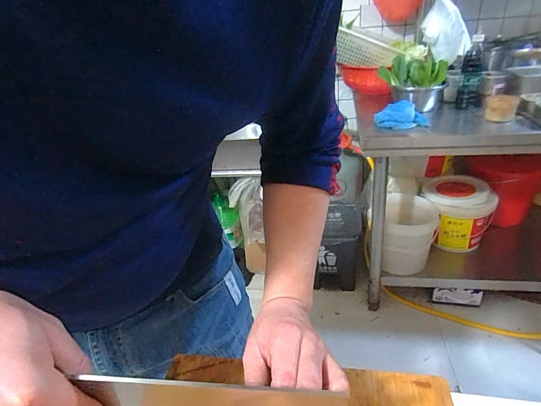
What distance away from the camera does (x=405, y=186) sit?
1485 millimetres

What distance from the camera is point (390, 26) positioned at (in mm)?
1186

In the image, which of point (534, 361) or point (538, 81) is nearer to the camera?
point (538, 81)

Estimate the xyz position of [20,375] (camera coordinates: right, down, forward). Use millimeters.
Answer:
(-151, 104, 206)

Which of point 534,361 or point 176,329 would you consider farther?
point 534,361

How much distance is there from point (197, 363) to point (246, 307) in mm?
217

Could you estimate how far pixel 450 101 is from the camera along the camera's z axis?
1.233 meters

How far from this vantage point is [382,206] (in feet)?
3.950

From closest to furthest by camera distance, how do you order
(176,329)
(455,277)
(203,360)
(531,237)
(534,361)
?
(203,360)
(176,329)
(534,361)
(455,277)
(531,237)

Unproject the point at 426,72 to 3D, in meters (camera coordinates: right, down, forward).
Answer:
(0.532, -0.447, 1.166)

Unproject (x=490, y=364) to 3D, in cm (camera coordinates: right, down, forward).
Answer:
(79.1, 58.0, 122.6)

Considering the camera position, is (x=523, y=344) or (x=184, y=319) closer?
(x=184, y=319)

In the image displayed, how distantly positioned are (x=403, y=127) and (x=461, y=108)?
0.280 m

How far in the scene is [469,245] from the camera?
1.453m

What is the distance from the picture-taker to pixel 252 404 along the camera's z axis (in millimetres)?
325

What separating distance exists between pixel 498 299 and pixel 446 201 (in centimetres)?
52.6

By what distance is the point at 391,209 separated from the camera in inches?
58.31

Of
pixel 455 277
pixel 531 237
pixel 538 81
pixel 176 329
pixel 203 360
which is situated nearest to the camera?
pixel 203 360

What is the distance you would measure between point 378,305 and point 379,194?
561 mm

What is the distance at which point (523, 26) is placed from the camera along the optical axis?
1456 mm

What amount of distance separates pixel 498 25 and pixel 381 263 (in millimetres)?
1145

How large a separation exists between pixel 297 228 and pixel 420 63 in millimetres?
1027

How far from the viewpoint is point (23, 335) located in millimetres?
219
